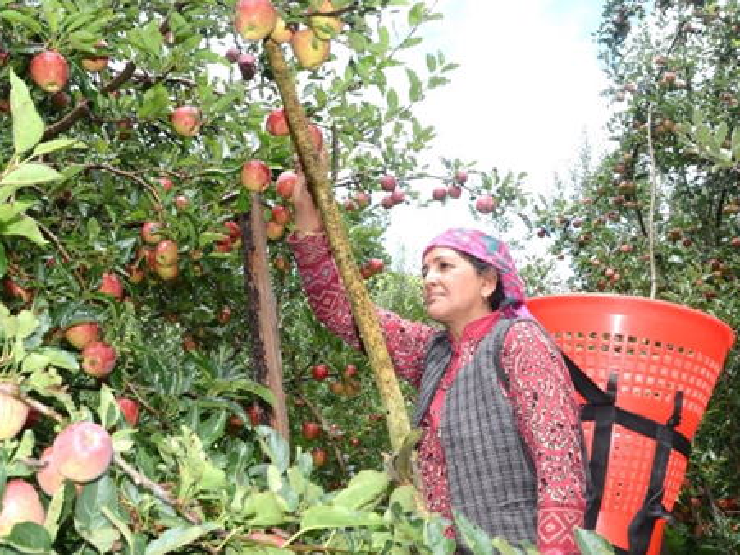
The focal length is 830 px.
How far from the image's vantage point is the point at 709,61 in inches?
249

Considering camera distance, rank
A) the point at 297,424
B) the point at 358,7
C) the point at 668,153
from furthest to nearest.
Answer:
the point at 668,153
the point at 297,424
the point at 358,7

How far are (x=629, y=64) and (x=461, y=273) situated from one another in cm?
469

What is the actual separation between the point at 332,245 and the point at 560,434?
0.94m

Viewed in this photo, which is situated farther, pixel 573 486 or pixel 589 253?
pixel 589 253

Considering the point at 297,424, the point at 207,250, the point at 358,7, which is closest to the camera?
the point at 358,7

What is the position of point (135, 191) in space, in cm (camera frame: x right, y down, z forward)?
(-66, -24, 229)

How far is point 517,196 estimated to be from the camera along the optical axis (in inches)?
140

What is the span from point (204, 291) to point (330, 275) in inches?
28.2

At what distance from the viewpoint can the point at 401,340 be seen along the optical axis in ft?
8.81

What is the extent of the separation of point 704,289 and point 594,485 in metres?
2.92

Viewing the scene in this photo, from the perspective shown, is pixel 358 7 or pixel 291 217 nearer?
pixel 358 7

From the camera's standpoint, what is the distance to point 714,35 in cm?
634

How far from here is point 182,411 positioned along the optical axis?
1.84 meters

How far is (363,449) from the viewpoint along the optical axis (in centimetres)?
540

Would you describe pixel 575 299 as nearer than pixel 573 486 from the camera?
No

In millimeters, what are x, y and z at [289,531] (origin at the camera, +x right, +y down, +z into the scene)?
(-100, 316, 1028)

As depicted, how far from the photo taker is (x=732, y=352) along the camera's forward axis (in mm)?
5237

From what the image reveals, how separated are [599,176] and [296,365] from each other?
3.55 m

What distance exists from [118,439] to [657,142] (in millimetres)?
5529

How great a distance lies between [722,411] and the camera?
5.33 m

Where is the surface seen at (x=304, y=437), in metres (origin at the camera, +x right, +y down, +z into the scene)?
(-0.31, 0.76, 3.91)

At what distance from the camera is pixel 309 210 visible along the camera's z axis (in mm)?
2463
